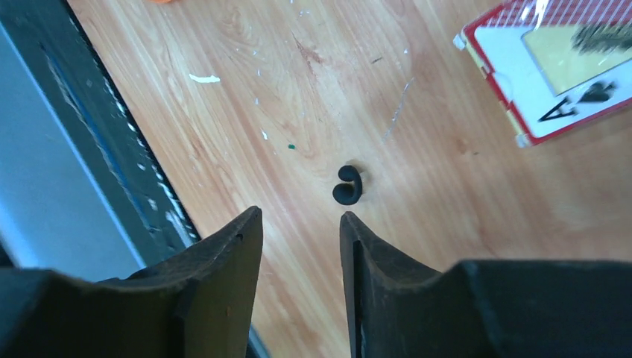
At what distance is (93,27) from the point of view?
1.015 ft

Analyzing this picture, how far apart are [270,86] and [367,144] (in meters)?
0.084

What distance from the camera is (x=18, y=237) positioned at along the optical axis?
600mm

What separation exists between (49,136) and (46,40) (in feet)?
0.422

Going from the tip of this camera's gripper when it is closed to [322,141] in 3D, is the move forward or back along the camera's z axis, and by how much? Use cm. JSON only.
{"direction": "forward", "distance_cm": 7.9}

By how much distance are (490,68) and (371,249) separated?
0.112 meters

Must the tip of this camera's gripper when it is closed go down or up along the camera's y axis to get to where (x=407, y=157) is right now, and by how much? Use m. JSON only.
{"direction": "up", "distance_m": 0.030}

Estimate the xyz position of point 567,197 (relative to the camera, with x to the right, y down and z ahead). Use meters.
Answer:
(0.135, 0.011, 0.168)

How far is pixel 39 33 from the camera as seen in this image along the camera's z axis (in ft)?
1.158

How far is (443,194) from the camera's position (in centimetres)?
19.9

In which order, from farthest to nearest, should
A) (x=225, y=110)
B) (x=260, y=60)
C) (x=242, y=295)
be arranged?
1. (x=225, y=110)
2. (x=260, y=60)
3. (x=242, y=295)

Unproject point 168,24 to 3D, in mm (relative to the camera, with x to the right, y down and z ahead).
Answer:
(-119, -126, 262)

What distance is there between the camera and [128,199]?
1.222ft

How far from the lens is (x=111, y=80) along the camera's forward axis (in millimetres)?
324

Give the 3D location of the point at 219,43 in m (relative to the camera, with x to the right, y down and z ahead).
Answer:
(-0.072, -0.102, 0.244)

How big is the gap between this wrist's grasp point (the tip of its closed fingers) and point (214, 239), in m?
0.051

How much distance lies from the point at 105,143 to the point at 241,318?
348 mm

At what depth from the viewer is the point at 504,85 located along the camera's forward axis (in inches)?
5.85

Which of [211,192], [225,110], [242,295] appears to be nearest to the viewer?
[242,295]

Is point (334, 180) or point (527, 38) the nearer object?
point (527, 38)

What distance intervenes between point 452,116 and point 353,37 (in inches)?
2.99

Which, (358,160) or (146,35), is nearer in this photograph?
(358,160)

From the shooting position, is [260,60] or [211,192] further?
[211,192]

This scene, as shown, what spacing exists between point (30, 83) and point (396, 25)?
45.5cm

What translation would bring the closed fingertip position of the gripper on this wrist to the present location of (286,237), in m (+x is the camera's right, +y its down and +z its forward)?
(-0.016, 0.034, 0.125)

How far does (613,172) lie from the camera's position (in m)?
0.156

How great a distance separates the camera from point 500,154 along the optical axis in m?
0.177
